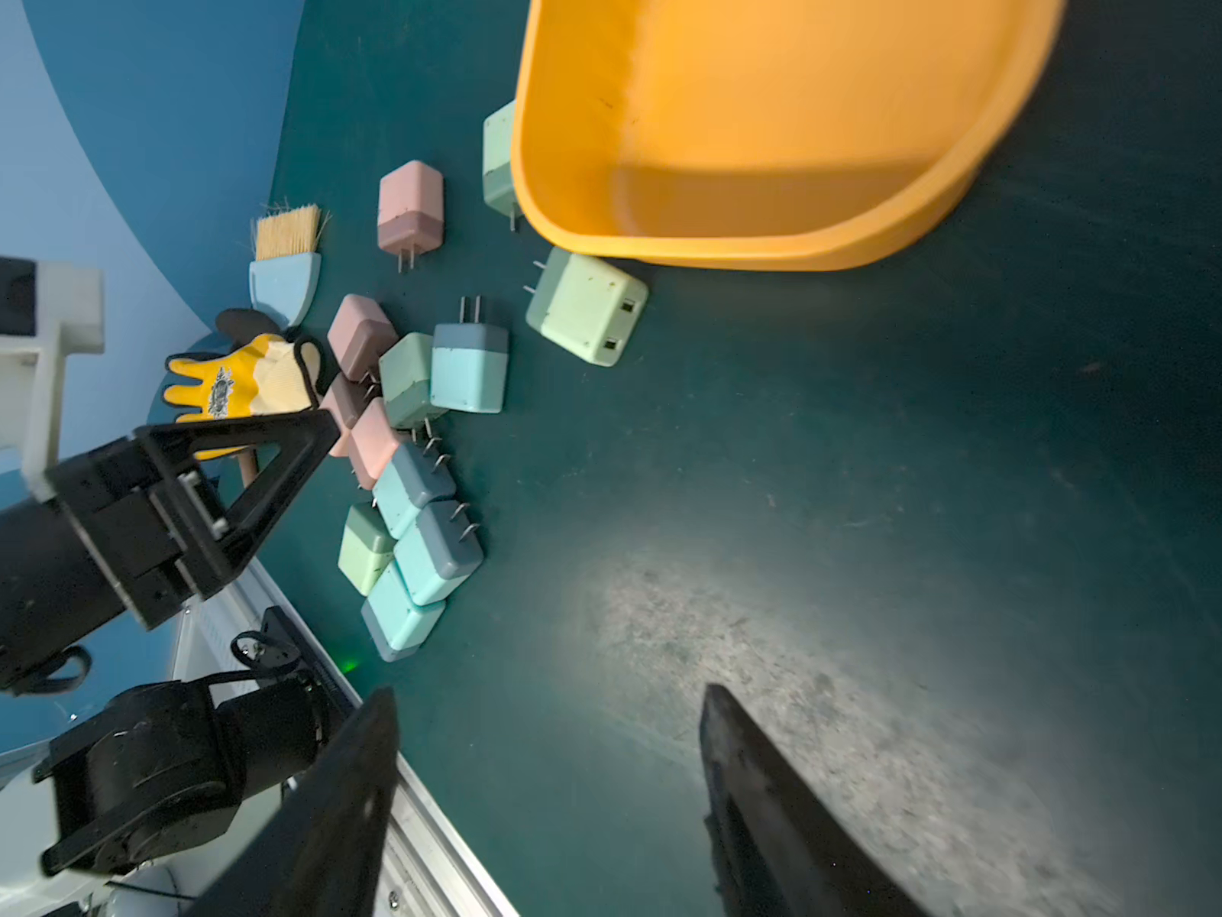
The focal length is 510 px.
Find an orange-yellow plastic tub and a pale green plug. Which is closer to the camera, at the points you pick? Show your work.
Orange-yellow plastic tub: at (756, 239), depth ~ 14.8 cm
Pale green plug: at (584, 305), depth ~ 23.6 cm
Comparison: 14.8 < 23.6
Closer to the camera: orange-yellow plastic tub
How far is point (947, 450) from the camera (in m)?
0.172
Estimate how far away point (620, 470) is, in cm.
25.0
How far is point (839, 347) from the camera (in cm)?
19.3
